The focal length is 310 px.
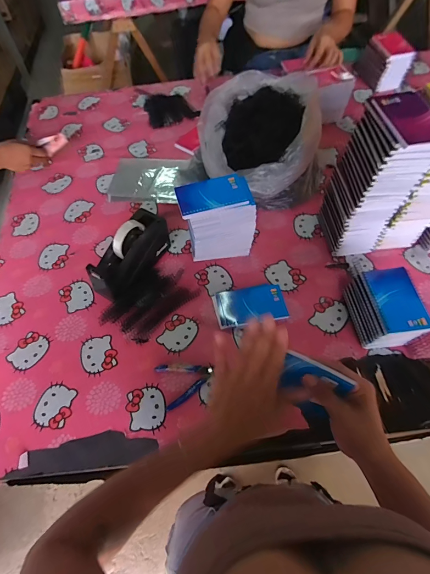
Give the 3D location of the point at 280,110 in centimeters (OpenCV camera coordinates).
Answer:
(15.9, -43.3, 82.5)

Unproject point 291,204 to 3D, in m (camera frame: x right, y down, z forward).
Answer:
(0.191, -0.204, 0.826)

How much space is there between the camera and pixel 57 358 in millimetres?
626

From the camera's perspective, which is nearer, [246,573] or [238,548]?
[246,573]

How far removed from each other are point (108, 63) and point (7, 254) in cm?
192.0

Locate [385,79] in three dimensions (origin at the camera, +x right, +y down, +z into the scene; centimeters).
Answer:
(54.3, -65.6, 109.6)

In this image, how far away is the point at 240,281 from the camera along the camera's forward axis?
28.50 inches

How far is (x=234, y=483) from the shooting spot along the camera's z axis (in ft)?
4.138

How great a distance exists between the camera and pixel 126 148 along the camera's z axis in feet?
3.293

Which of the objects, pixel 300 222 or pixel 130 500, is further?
pixel 300 222

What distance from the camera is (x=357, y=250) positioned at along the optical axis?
0.755 m

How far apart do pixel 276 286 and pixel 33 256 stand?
60.1cm

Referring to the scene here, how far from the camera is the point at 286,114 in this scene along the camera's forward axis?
82.7 centimetres

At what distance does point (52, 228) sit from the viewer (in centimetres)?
82.6

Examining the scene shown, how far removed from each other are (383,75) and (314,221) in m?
0.652

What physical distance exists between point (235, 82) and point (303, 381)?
32.64 inches

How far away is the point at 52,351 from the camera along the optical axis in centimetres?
63.5

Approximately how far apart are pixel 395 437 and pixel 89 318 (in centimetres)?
63.5

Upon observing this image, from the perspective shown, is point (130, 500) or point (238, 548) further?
point (130, 500)

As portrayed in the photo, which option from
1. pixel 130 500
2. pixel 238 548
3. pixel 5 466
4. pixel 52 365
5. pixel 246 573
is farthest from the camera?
pixel 52 365

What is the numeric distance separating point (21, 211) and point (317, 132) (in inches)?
31.80

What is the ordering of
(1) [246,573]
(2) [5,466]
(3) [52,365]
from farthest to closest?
(3) [52,365]
(2) [5,466]
(1) [246,573]

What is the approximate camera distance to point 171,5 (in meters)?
1.780
